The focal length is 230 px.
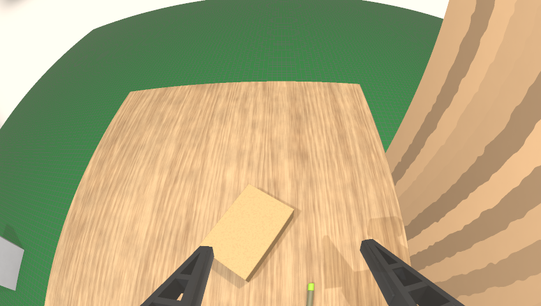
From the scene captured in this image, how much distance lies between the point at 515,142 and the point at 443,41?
350 mm

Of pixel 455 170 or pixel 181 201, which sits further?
pixel 455 170

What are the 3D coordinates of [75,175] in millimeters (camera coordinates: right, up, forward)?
(-1445, -168, 1263)

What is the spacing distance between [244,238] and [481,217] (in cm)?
51.3

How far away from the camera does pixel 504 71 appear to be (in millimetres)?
264

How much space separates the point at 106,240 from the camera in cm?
36.3

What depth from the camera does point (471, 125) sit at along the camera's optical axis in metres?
0.395

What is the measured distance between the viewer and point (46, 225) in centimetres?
100.2

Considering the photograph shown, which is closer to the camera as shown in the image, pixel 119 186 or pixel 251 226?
pixel 251 226

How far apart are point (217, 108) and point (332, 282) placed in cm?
48.3

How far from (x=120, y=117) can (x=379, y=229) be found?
734 millimetres

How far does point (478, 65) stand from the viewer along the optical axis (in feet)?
1.126

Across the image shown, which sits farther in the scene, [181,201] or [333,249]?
[181,201]

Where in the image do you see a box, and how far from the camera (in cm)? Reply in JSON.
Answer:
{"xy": [248, 231], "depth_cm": 34.3}

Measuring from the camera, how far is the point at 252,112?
1.860 feet

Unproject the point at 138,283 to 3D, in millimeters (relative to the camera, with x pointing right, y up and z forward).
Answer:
(-238, -234, 317)

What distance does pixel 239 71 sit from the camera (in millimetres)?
1885

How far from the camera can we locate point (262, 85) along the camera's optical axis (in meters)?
0.636
